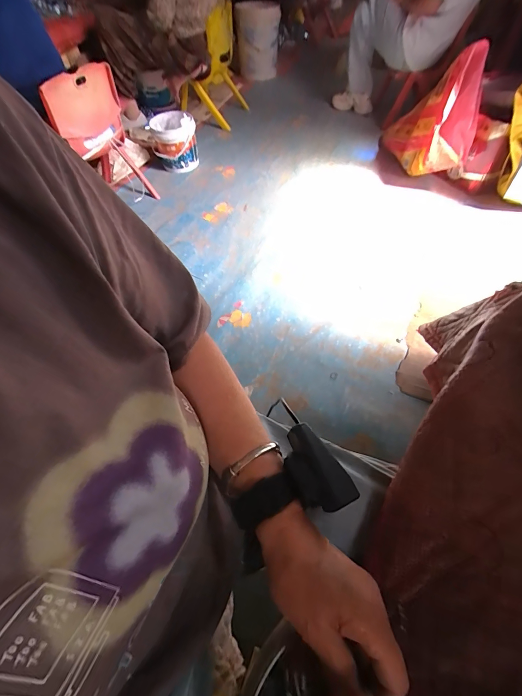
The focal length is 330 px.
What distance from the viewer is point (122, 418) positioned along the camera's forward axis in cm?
20.2

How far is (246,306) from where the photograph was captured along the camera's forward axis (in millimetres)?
1106

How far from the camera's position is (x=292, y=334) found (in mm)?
1017

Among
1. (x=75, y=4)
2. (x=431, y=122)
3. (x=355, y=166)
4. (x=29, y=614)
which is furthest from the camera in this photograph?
(x=75, y=4)

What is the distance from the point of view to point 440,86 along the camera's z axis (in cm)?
121.4

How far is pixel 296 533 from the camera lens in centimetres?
23.5

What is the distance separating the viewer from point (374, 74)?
6.072 ft

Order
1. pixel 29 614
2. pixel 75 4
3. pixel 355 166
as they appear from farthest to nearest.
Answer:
pixel 75 4 → pixel 355 166 → pixel 29 614

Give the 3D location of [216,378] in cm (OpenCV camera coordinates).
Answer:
(-4.1, 2.8, 29.8)

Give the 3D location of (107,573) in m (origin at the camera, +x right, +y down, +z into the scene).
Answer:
(-0.084, 0.123, 0.178)

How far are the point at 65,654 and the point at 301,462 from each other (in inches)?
6.81

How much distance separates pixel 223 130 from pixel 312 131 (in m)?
0.59

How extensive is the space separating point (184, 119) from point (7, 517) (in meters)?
1.75

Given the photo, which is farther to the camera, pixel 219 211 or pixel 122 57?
pixel 122 57

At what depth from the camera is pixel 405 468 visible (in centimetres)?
33.0

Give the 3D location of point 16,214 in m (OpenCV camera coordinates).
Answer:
(-0.116, -0.063, 0.155)

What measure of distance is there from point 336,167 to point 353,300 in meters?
0.76

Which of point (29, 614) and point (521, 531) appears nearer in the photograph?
point (29, 614)

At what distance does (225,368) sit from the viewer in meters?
0.31

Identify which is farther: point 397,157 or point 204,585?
point 397,157

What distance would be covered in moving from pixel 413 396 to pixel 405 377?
58mm

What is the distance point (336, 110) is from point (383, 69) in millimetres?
284

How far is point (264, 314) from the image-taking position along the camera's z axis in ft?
3.58
